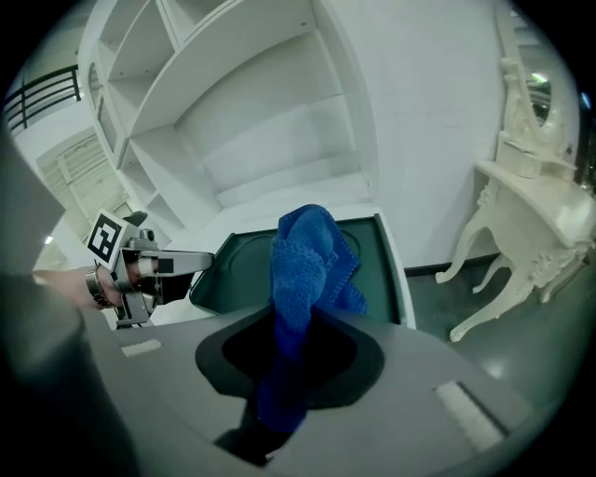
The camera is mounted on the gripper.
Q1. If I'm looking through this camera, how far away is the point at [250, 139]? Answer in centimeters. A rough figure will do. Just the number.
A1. 48

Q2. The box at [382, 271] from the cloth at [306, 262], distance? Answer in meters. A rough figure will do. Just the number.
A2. 0.08

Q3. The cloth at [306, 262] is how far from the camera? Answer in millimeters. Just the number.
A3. 94

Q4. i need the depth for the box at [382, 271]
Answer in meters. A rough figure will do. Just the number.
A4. 0.12

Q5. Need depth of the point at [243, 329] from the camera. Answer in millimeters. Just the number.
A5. 61

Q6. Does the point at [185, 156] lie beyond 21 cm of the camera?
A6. Yes.

